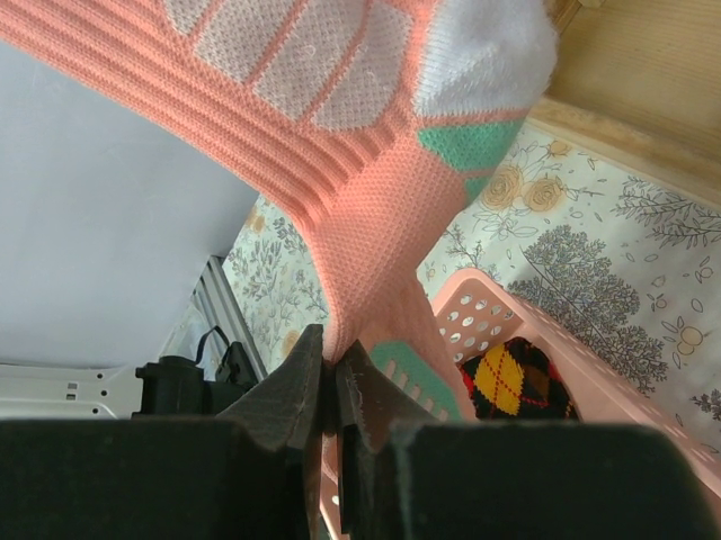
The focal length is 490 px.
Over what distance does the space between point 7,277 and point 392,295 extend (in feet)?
2.540

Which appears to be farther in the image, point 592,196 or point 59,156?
point 59,156

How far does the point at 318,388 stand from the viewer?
0.094 metres

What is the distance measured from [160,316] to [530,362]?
704 millimetres

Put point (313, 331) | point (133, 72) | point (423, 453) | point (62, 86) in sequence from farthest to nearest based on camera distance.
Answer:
point (62, 86)
point (313, 331)
point (133, 72)
point (423, 453)

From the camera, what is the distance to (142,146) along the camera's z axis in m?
0.672

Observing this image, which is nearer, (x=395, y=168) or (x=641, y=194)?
(x=395, y=168)

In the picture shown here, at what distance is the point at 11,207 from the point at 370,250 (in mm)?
715

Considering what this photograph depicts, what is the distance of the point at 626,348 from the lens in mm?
309

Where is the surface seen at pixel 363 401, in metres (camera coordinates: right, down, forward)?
(0.000, 0.023, 0.085)

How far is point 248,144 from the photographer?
111 mm

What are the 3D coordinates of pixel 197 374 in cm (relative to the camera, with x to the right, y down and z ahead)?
(-18.2, 11.6, 53.1)

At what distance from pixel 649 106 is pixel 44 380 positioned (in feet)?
1.828

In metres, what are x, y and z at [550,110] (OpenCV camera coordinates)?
(0.126, -0.106, 0.331)

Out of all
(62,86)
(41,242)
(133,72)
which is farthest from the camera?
(41,242)

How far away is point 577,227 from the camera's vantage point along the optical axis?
0.353 meters

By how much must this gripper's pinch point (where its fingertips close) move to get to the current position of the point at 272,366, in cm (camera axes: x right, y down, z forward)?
(-10.1, 9.9, 45.0)

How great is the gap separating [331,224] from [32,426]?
3.54 inches

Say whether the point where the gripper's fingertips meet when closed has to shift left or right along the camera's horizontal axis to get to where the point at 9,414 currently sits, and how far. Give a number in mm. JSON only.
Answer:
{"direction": "left", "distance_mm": 313}

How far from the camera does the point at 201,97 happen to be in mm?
105

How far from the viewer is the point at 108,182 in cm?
67.8

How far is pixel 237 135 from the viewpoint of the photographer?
0.359 ft

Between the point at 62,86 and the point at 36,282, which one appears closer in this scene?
the point at 62,86

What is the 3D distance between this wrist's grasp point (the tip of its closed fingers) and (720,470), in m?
0.204

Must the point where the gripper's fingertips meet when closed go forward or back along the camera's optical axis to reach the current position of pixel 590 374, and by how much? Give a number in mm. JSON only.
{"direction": "forward", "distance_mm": 92}

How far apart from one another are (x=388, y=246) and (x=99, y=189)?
0.688 m

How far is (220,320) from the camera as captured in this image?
0.725 m
